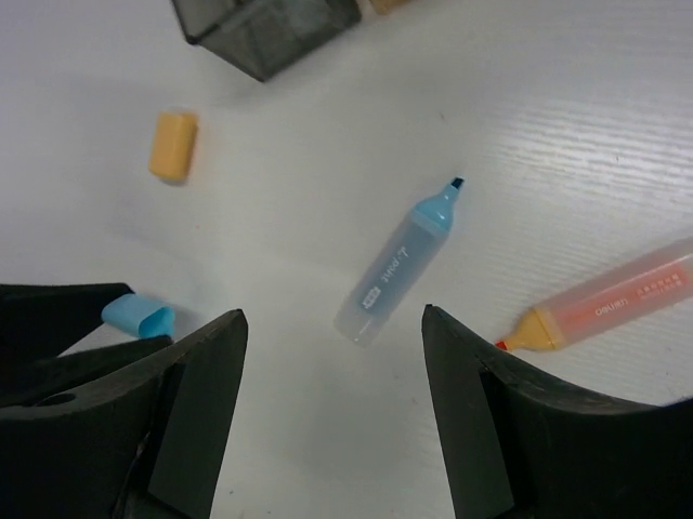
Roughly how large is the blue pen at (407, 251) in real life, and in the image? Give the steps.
Actual size: about 10.9 cm
Edges: (345, 337), (462, 178)
Size in the image = sqrt((462 - 345)^2 + (337 - 178)^2) = 197 px
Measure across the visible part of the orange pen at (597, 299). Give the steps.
Actual size: about 2.4 cm
Edges: (590, 280), (609, 329)
Size in the image = sqrt((609 - 590)^2 + (329 - 280)^2) = 53 px
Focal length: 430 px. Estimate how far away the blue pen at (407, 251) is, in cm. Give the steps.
Depth = focal length * actual size / size in the image = 430 * 10.9 / 197 = 23.8 cm
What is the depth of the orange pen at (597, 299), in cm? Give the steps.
Depth = focal length * actual size / size in the image = 430 * 2.4 / 53 = 19.5 cm
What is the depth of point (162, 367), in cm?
9.2
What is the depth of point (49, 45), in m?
0.325
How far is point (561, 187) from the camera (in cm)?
20.9
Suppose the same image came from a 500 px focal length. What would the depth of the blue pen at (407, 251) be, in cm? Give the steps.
Depth = focal length * actual size / size in the image = 500 * 10.9 / 197 = 27.7 cm
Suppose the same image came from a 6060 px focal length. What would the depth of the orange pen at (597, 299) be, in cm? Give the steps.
Depth = focal length * actual size / size in the image = 6060 * 2.4 / 53 = 274.4 cm
